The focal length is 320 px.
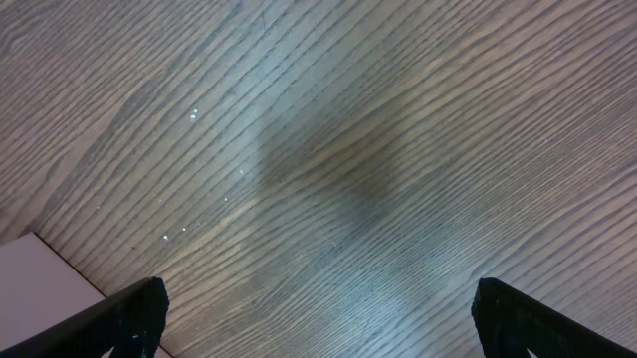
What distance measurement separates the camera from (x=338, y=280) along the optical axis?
280mm

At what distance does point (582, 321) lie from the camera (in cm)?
29.0

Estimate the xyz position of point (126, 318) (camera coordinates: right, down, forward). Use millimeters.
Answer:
(-45, 34, 77)

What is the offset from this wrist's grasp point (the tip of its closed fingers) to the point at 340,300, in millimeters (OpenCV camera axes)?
(22, 73, 189)

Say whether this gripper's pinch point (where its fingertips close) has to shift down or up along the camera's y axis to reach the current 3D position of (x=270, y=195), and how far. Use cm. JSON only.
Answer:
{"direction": "up", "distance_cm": 2.1}

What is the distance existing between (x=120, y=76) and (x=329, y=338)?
0.918ft

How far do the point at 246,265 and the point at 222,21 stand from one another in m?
0.195

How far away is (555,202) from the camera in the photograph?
0.878 feet

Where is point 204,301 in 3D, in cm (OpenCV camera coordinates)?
(-9.8, 10.9, 28.4)

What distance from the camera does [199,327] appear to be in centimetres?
28.9

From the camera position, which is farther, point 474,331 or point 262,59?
point 474,331

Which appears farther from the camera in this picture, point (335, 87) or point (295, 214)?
point (295, 214)

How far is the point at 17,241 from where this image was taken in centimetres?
25.6

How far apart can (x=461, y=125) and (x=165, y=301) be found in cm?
23.8

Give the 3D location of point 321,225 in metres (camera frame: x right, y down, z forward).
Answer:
(0.005, 0.039, 0.270)

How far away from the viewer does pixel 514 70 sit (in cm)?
24.6

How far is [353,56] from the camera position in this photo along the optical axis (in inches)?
9.56

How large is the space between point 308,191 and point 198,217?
0.094 m

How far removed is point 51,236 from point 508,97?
0.391 metres

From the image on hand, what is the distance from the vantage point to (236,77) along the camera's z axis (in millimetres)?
245

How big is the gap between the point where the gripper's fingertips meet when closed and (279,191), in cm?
17.3

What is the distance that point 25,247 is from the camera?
0.837 ft

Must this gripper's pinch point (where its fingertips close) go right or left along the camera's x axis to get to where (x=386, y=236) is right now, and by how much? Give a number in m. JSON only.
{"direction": "right", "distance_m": 0.060}

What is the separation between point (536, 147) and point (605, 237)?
0.104 metres
